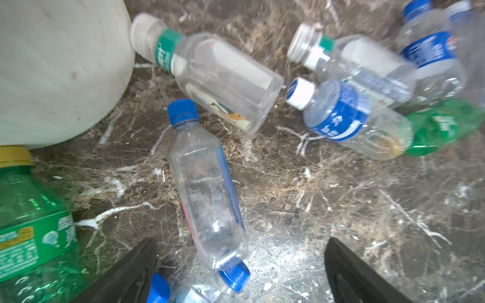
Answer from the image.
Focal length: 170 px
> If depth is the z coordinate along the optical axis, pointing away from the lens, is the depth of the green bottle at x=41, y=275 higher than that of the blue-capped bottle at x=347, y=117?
No
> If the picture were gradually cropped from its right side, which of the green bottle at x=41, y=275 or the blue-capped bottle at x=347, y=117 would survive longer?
The green bottle
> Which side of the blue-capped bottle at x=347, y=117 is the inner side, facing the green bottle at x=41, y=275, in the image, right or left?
Left
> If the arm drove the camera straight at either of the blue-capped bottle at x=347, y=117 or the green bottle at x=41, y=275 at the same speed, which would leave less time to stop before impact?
The green bottle
